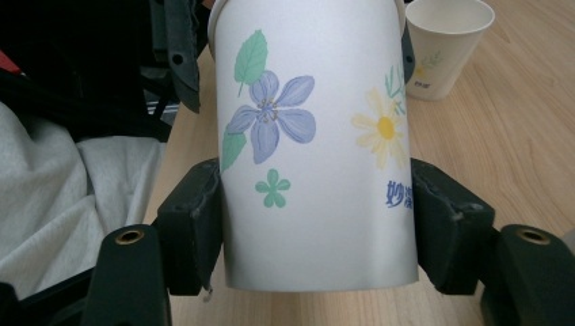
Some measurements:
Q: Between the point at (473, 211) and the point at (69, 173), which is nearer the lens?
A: the point at (473, 211)
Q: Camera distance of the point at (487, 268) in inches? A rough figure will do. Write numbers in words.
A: three inches
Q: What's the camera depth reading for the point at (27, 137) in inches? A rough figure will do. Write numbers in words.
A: eleven inches
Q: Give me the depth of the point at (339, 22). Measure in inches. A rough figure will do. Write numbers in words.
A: three inches
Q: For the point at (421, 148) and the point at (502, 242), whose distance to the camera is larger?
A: the point at (421, 148)
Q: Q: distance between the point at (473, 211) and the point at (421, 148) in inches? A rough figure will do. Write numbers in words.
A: nine inches
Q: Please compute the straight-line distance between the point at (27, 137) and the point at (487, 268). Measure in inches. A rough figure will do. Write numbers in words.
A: fourteen inches
